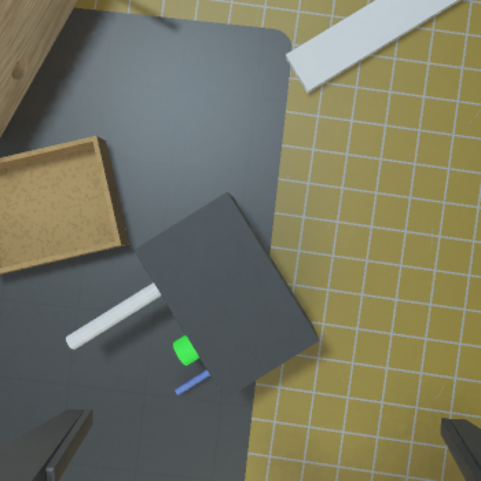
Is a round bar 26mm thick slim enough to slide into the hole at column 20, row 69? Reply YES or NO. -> NO.
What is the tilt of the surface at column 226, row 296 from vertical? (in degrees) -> 90°.
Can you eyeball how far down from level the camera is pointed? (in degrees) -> 86°.
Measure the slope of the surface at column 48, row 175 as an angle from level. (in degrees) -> 0°.
